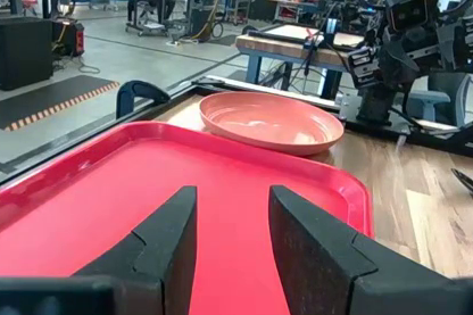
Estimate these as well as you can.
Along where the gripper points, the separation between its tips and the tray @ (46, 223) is 209 mm.
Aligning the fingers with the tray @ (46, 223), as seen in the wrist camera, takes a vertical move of 142 mm down.
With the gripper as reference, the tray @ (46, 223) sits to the left.
